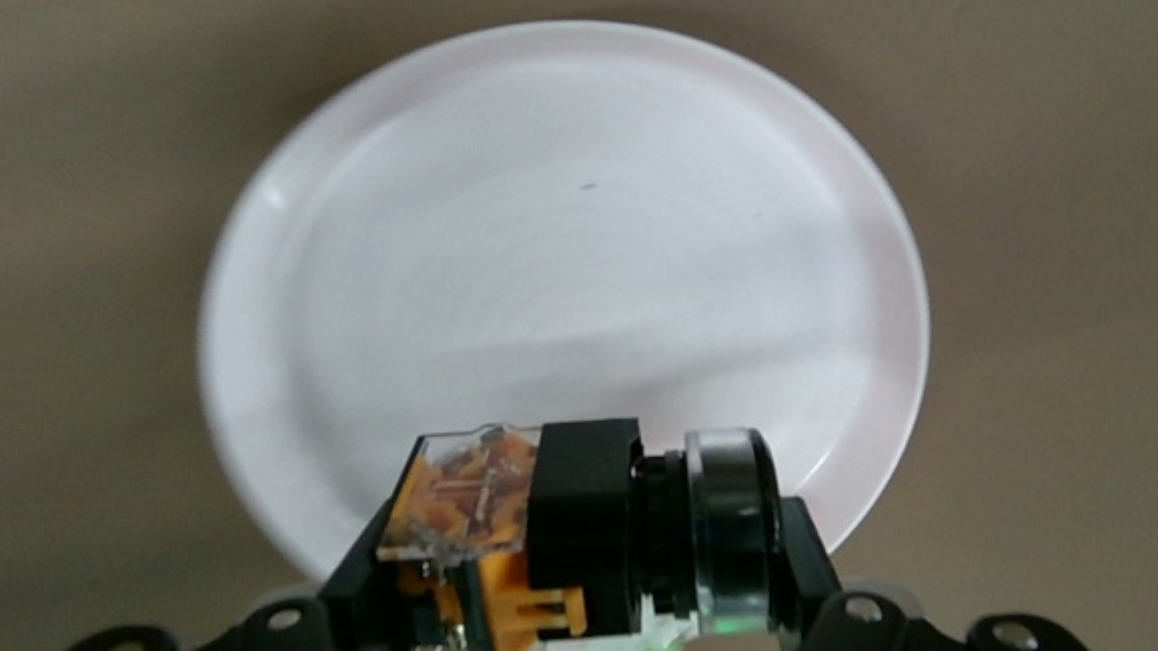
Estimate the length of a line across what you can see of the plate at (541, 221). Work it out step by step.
Physical span ≈ 17.7 cm
Opposite edges: (203, 311), (919, 272)
Span in pixels = √((919 − 203)² + (311 − 272)²) = 717 px
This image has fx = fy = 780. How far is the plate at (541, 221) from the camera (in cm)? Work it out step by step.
Depth = focal length × physical span ÷ span in pixels = 780 × 17.7 ÷ 717 = 19.3 cm
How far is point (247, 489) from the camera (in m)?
0.201
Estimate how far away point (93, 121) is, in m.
0.186
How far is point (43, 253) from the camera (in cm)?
19.5
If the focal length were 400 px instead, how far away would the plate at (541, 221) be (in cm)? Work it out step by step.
Depth = focal length × physical span ÷ span in pixels = 400 × 17.7 ÷ 717 = 9.9 cm
